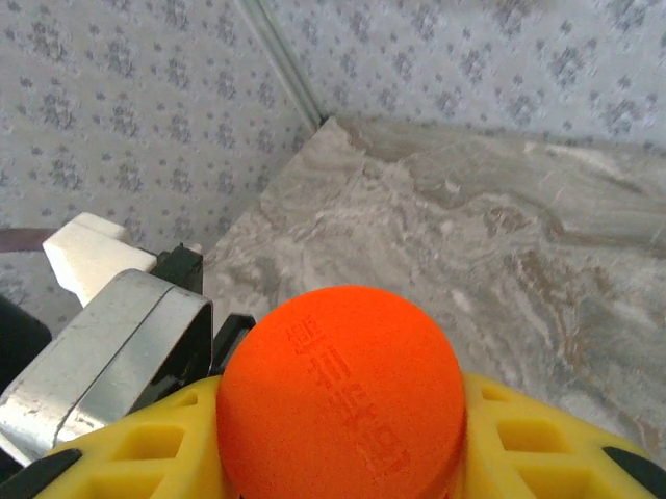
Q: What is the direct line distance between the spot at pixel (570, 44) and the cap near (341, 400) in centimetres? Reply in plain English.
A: About 51.2 cm, straight-line.
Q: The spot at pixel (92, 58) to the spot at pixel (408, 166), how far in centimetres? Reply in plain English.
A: I get 48.0 cm.
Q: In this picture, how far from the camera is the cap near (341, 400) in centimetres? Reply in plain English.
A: The camera is 7.3 cm from the cap near (341, 400).
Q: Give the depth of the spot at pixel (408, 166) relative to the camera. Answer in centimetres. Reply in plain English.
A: It's about 62.4 cm away.
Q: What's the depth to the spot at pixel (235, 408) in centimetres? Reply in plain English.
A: 7.5 cm.
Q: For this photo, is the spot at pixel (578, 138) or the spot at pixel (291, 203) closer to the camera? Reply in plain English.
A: The spot at pixel (578, 138) is closer to the camera.
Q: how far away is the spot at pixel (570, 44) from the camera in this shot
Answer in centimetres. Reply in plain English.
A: Approximately 43.9 cm.
